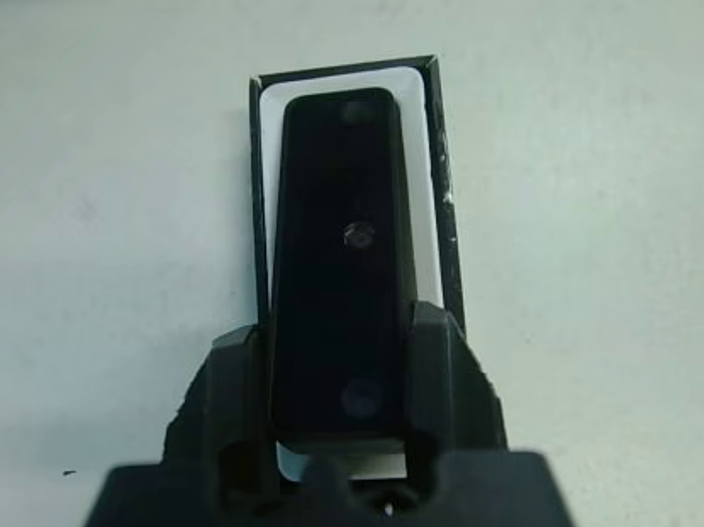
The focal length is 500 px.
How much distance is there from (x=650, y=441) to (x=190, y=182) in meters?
0.146

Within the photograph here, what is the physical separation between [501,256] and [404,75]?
0.177 ft

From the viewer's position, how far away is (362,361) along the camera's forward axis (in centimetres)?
10.4

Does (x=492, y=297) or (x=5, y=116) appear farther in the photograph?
(x=5, y=116)

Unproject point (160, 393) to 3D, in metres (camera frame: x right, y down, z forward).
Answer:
(-0.054, 0.036, 0.136)

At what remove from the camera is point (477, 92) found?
6.24 inches

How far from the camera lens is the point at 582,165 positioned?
150 millimetres

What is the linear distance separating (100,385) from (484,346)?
108 millimetres

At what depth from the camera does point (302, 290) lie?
0.373 ft

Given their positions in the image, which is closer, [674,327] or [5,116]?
[674,327]

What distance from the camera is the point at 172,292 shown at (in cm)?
14.4

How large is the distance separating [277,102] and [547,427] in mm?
112

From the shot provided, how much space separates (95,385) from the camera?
0.137m

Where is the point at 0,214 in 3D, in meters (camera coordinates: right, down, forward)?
(-0.106, -0.015, 0.154)

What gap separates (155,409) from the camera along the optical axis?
134 mm

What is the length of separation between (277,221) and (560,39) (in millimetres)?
104

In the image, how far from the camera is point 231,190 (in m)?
0.153

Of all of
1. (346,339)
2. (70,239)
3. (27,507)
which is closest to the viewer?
(346,339)

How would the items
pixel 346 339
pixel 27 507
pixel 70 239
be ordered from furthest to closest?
1. pixel 70 239
2. pixel 27 507
3. pixel 346 339

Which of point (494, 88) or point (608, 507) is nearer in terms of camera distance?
point (608, 507)

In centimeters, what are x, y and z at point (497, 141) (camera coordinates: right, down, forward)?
(4.2, -3.4, 15.4)

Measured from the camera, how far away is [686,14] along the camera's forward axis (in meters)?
0.163

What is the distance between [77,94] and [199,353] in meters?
0.092
